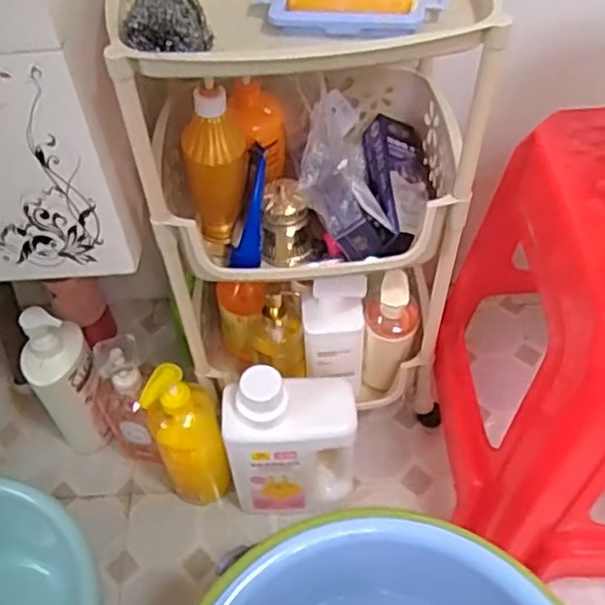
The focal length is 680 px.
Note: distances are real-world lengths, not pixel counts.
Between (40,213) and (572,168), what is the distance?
486mm

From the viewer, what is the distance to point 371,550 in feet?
1.940

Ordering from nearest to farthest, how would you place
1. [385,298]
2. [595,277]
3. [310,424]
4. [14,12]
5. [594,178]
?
[14,12] < [595,277] < [594,178] < [310,424] < [385,298]

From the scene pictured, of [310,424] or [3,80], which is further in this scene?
[310,424]

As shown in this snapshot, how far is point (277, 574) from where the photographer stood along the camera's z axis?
0.560m

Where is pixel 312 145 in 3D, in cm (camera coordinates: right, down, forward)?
(0.9, -14.5, 62.6)

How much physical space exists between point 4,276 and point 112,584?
16.49 inches

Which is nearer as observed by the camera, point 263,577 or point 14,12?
point 14,12

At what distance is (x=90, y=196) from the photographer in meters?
0.610

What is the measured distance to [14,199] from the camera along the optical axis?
60.5 cm

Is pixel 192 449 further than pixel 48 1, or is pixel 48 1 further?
pixel 192 449

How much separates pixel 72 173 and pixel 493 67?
0.365 metres

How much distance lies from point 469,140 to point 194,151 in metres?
0.260

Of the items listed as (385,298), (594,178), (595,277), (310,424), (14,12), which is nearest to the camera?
(14,12)

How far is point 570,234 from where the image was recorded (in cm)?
57.3

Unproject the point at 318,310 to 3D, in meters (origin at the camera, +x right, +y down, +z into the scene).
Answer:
(0.020, 0.009, 0.851)

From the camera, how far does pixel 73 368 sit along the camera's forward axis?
841 millimetres

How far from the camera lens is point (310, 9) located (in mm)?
557

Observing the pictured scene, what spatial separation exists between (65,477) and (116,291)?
31.8 cm

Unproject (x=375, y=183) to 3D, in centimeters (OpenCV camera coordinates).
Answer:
(8.2, -13.5, 76.6)

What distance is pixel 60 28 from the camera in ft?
1.631

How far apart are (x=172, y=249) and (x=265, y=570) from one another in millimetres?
316

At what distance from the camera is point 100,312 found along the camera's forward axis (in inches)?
40.37
